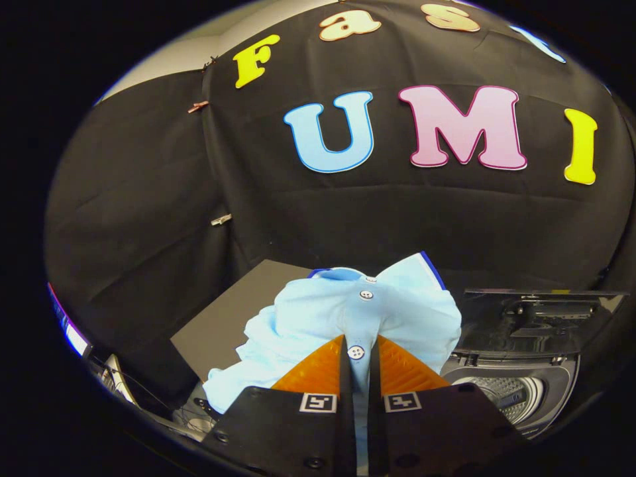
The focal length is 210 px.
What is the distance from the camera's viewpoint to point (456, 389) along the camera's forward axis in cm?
5.1

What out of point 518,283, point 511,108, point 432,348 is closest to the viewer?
point 432,348

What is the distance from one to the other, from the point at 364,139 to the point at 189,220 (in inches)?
38.30

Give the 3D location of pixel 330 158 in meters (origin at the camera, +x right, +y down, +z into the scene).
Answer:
(0.032, -0.321, 0.697)

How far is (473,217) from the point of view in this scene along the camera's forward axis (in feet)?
1.762

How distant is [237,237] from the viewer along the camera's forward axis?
1.181 metres

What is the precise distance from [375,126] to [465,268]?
65.3cm

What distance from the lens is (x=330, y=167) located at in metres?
0.717

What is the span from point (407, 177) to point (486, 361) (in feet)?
2.094

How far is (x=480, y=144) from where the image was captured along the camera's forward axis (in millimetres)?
412

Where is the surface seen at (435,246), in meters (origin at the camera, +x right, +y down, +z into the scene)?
(0.407, 0.033, 0.664)

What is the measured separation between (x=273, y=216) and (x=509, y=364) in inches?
42.71

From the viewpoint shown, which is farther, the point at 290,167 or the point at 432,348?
the point at 290,167

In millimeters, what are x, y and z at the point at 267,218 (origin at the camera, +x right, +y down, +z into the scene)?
(-254, -109, 1034)

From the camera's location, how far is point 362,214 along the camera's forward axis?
75.4 cm

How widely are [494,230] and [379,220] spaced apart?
408 mm

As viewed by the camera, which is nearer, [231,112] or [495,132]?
[495,132]

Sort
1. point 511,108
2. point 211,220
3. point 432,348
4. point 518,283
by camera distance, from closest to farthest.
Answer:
point 432,348
point 511,108
point 518,283
point 211,220

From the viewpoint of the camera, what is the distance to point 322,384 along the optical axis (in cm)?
7.9

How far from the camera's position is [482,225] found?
530 mm

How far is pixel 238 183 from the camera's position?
3.330ft

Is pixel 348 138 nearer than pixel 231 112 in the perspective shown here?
Yes

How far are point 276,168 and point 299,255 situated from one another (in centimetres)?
48.5
